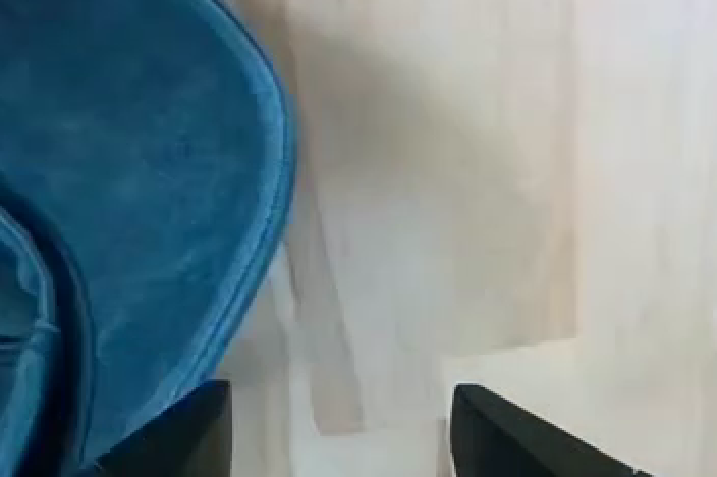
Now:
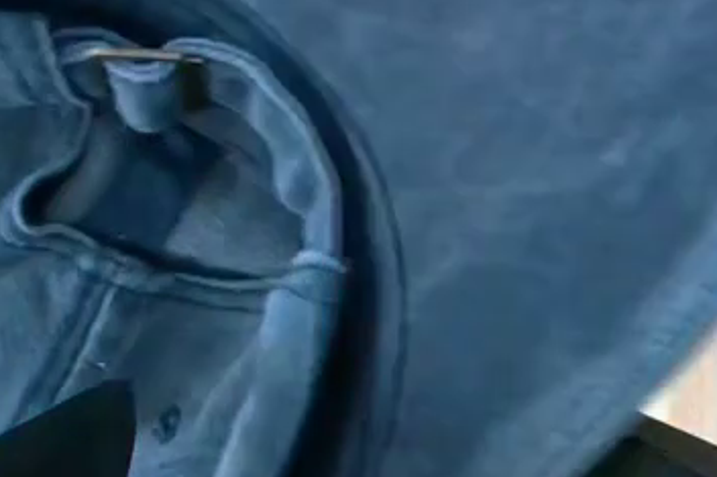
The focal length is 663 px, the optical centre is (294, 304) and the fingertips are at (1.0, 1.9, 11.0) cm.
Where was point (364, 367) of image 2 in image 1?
[76, 391]
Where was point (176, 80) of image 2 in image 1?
out of view
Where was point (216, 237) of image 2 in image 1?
out of view
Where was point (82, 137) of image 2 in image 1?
out of view
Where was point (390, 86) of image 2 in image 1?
[81, 217]
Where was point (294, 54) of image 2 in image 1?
[23, 197]
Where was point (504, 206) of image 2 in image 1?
[143, 287]
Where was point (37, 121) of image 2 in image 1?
out of view
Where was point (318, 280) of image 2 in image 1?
[45, 339]
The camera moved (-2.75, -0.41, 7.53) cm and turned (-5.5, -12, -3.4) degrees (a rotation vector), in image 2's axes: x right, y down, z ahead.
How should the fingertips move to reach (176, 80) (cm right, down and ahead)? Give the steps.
Same point in image 1: out of view, so can't triangulate
Depth ≈ 11.1 cm
Right of the camera = (x − centre x) × depth ÷ focal length = (176 − 294) × 11.1 ÷ 663 = -2.0 cm
Down from the camera = (y − centre y) × depth ÷ focal length = (80 − 304) × 11.1 ÷ 663 = -3.8 cm
Offset = (right, down, depth) − fingertips = (-2.0, -3.8, 11.1) − (1.0, 1.9, 11.0) = (-3.0, -5.7, 0.1) cm
Would closing now pinch that exact spot? no
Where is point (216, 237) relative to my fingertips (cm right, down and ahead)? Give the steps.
Same point in image 1: out of view, so can't triangulate
Depth ≈ 12.6 cm
Right of the camera = (x − centre x) × depth ÷ focal length = (216 − 294) × 12.6 ÷ 663 = -1.5 cm
Down from the camera = (y − centre y) × depth ÷ focal length = (237 − 304) × 12.6 ÷ 663 = -1.3 cm
Offset = (right, down, depth) − fingertips = (-1.5, -1.3, 12.6) − (1.0, 1.9, 11.0) = (-2.5, -3.2, 1.6) cm
Would closing now pinch that exact spot? no
